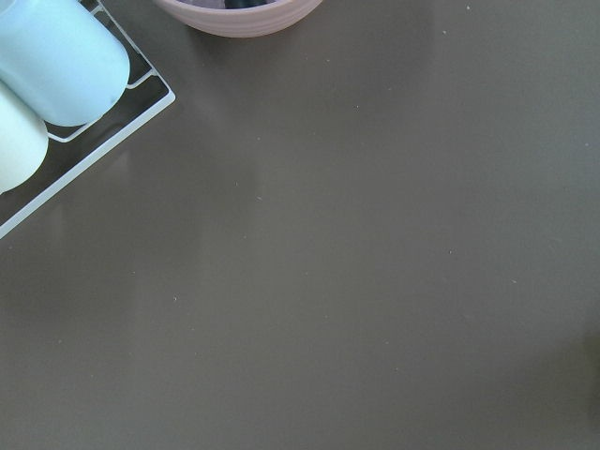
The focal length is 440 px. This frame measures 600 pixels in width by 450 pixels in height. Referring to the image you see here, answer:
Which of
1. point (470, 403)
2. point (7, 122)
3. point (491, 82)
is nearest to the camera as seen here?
point (7, 122)

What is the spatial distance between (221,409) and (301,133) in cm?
23.7

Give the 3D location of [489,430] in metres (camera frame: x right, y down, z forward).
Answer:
(0.152, 0.164, 0.350)

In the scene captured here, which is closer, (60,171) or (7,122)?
(7,122)

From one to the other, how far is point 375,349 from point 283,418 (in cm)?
9.3

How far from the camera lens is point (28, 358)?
35.9 cm

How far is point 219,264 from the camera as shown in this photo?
363 mm

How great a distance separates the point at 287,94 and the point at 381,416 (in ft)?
0.916

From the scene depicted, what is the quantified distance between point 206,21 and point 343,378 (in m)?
0.287

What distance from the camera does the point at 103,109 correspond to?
283 millimetres

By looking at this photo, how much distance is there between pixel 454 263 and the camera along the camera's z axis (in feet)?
1.187

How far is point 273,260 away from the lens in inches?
14.29

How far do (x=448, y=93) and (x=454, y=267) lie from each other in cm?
14.9

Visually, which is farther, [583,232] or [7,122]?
[583,232]

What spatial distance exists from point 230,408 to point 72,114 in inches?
9.74

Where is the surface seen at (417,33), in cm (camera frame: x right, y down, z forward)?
(10.2, -16.9, 37.9)

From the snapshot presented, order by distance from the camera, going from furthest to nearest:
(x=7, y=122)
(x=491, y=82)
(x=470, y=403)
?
(x=491, y=82), (x=470, y=403), (x=7, y=122)

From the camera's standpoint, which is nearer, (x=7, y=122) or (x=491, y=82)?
(x=7, y=122)

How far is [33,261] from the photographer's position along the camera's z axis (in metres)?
0.366

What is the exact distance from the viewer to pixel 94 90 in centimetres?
27.0

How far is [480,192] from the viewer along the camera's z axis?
367mm

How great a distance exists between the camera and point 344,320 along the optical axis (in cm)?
35.8

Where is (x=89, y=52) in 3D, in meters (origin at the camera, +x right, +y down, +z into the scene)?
(-0.125, -0.104, 0.258)
